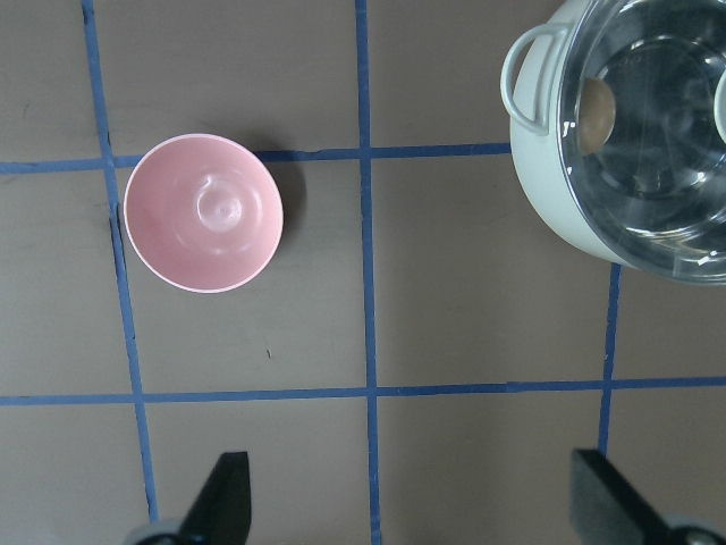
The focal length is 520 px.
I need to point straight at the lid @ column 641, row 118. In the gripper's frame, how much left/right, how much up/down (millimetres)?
right by 224 and up by 160
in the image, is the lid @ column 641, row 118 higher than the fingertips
yes
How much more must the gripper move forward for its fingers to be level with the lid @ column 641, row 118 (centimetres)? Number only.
30.6
